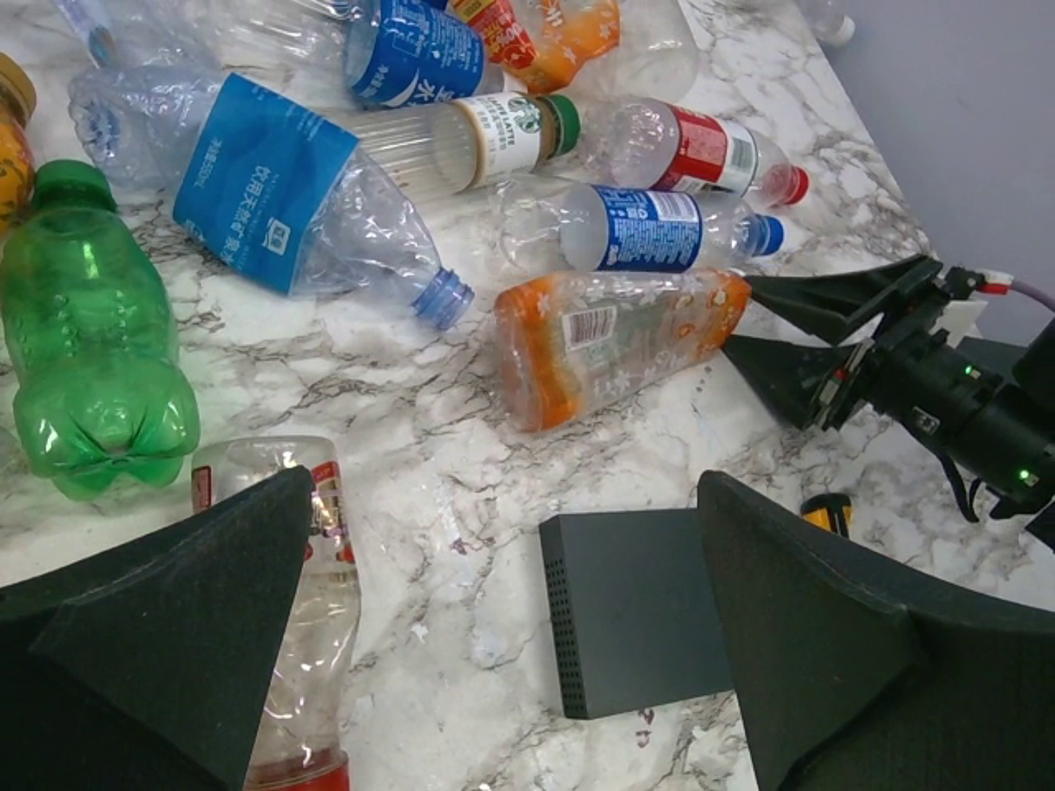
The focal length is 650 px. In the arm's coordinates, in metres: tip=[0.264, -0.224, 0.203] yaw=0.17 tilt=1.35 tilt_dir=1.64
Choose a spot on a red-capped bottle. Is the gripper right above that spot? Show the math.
Red-capped bottle: at (305, 627)
Where the gripper would land: (367, 589)
Offset right in the image ~ -0.022 m
Offset up in the image ~ -0.016 m
Image right, in the arm's axes = (cos(yaw), sin(yaw)) = (cos(0.17), sin(0.17)) = (0.986, 0.169)
Image up, in the arm's axes = (-sin(yaw), cos(yaw)) = (-0.169, 0.986)
Move = offset right * image right + offset up * image up = -0.022 * (0.986, 0.169) + (-0.016) * (-0.169, 0.986) = (-0.019, -0.019) m
Target = tip + move = (0.264, -0.224) + (-0.019, -0.019) = (0.245, -0.243) m
Distance to move = sqrt((-0.019)**2 + (-0.019)**2) = 0.027 m
Lined up (within 0.02 m)? 0.027 >= 0.02, so no
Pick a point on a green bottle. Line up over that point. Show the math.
Green bottle: at (91, 363)
Where the gripper would land: (367, 589)
Offset right in the image ~ -0.114 m
Offset up in the image ~ 0.067 m
Image right, in the arm's axes = (cos(yaw), sin(yaw)) = (cos(0.17), sin(0.17)) = (0.986, 0.169)
Image up, in the arm's axes = (-sin(yaw), cos(yaw)) = (-0.169, 0.986)
Move = offset right * image right + offset up * image up = -0.114 * (0.986, 0.169) + 0.067 * (-0.169, 0.986) = (-0.124, 0.047) m
Target = tip + move = (0.264, -0.224) + (-0.124, 0.047) = (0.140, -0.177) m
Distance to move = sqrt((-0.124)**2 + 0.047**2) = 0.133 m
Already lined up (within 0.02 m)? 0.133 >= 0.02, so no
